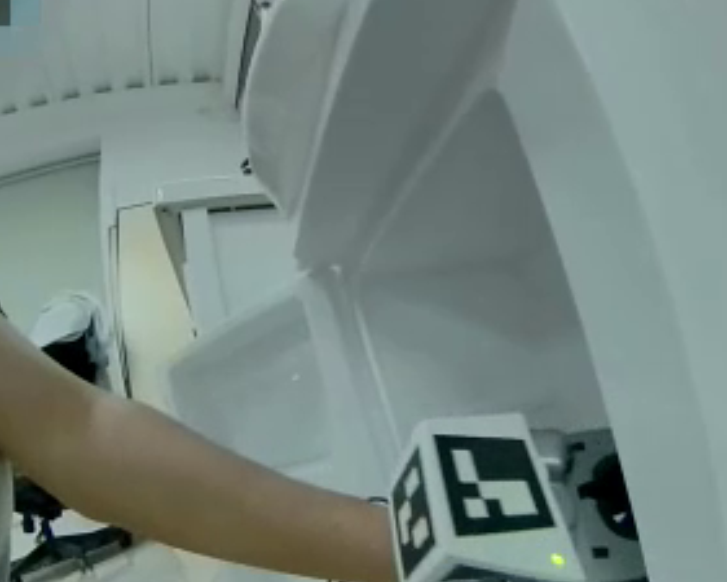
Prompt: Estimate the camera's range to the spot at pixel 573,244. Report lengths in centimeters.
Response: approx. 11.7 cm

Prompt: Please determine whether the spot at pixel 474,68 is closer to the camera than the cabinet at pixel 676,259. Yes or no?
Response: no

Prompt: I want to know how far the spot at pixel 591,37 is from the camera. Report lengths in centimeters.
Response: approx. 10.4 cm

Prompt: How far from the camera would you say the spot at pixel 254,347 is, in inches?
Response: approx. 17.7 in

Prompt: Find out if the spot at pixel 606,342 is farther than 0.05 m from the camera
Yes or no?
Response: yes

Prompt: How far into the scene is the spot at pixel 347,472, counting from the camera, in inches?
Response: approx. 14.6 in

